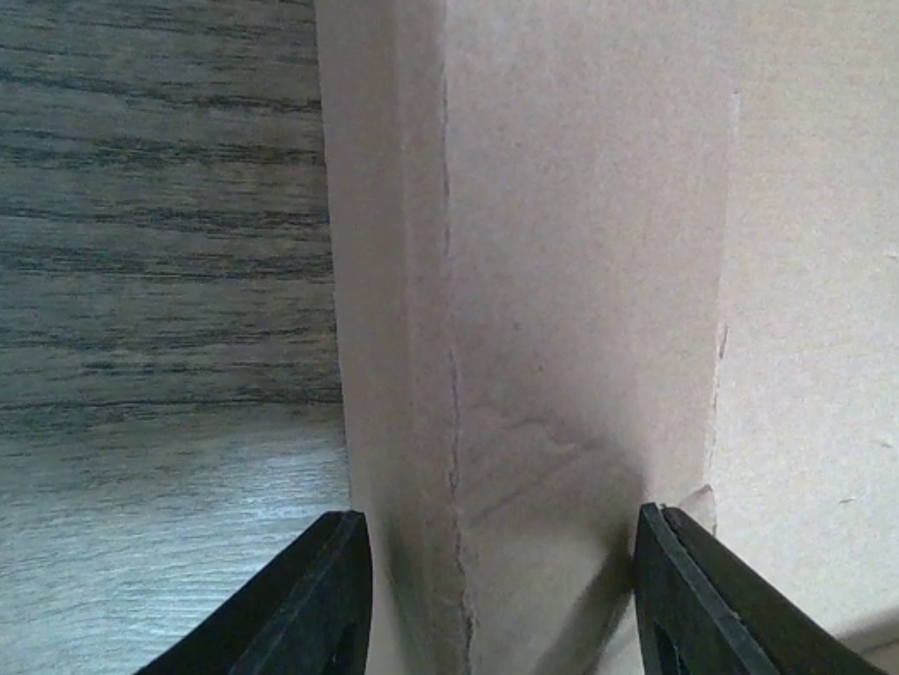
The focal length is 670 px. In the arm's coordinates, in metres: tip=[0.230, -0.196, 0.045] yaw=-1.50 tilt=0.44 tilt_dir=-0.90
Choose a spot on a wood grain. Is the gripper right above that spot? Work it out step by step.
Wood grain: pixel (144, 440)
Spot straight below the gripper: (503, 548)
Gap right in the picture ≈ -0.050 m
Gap up in the picture ≈ 0.009 m
Picture right, in the arm's axes = (cos(yaw), sin(yaw)) = (cos(-1.50), sin(-1.50)) = (0.071, -0.997)
Picture up, in the arm's axes = (-sin(yaw), cos(yaw)) = (0.997, 0.071)
Move = gap right * picture right + gap up * picture up = -0.050 * (0.071, -0.997) + 0.009 * (0.997, 0.071) = (0.005, 0.050) m
Target = tip + move = (0.230, -0.196) + (0.005, 0.050) = (0.235, -0.146) m
Length of the move = sqrt(0.005^2 + 0.050^2) = 0.050 m
Lined up (within 0.02 m)? 0.050 >= 0.02, so no
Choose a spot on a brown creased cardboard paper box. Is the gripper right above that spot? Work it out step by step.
Brown creased cardboard paper box: pixel (684, 204)
Spot straight below the gripper: (503, 548)
Gap right in the picture ≈ 0.027 m
Gap up in the picture ≈ 0.047 m
Picture right, in the arm's axes = (cos(yaw), sin(yaw)) = (cos(-1.50), sin(-1.50)) = (0.071, -0.997)
Picture up, in the arm's axes = (-sin(yaw), cos(yaw)) = (0.997, 0.071)
Move = gap right * picture right + gap up * picture up = 0.027 * (0.071, -0.997) + 0.047 * (0.997, 0.071) = (0.049, -0.024) m
Target = tip + move = (0.230, -0.196) + (0.049, -0.024) = (0.279, -0.220) m
Length of the move = sqrt(0.049^2 + (-0.024)^2) = 0.055 m
Lined up (within 0.02 m)? 0.055 >= 0.02, so no
